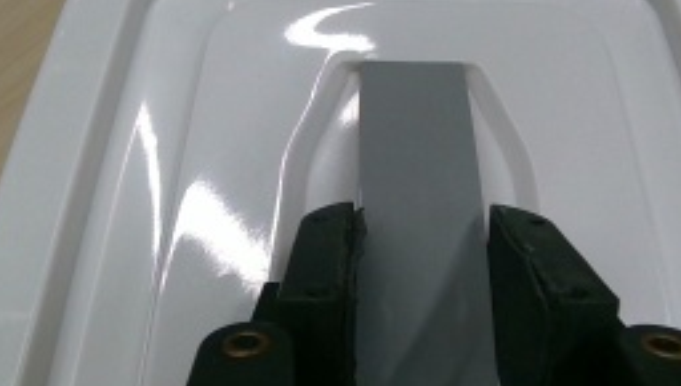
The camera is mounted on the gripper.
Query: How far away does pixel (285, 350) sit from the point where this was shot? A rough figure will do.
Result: 3 inches
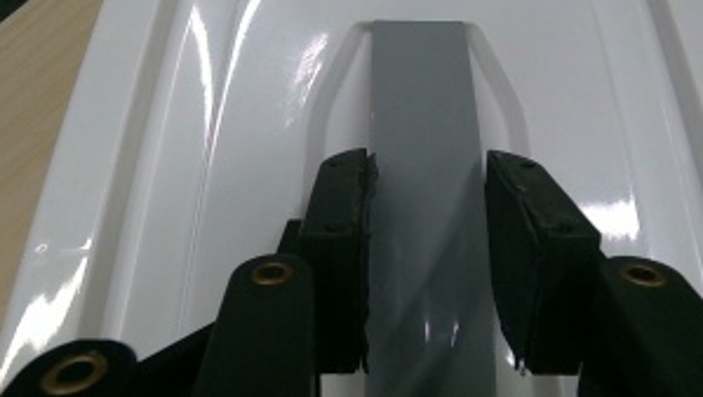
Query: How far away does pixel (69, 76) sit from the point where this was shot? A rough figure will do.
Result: 14 inches
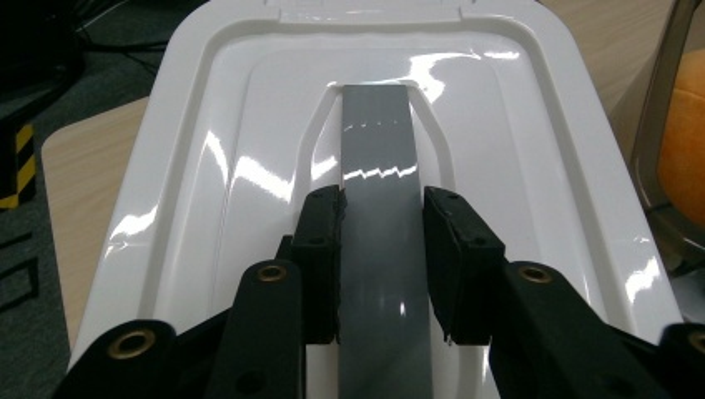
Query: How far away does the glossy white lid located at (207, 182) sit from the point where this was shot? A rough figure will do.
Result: 5 inches
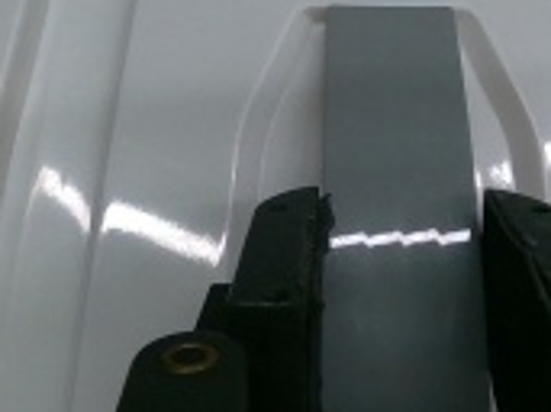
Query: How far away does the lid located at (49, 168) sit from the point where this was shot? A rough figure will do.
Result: 7 inches
